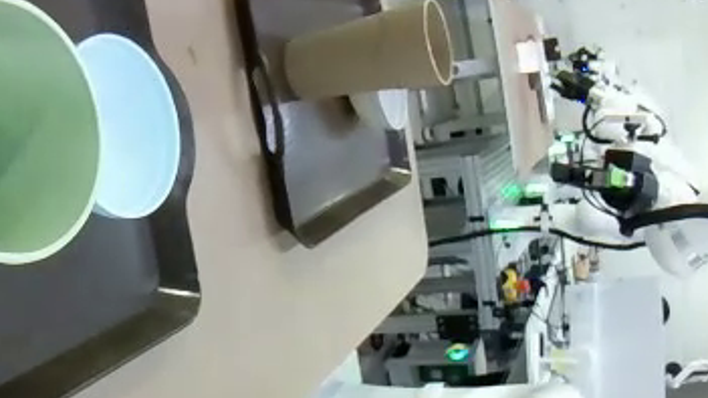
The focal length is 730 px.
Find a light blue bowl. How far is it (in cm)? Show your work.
Location: (132, 91)
Endpoints: (122, 36), (142, 217)
Size in pixels = √((142 − 122)² + (217 − 36)²) = 182 px
True size ≈ 11.4 cm
Distance = focal length × true size ÷ size in pixels = 730 × 11.4 ÷ 182 = 45.7 cm
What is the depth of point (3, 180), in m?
0.28
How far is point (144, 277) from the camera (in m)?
0.53
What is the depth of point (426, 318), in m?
2.65
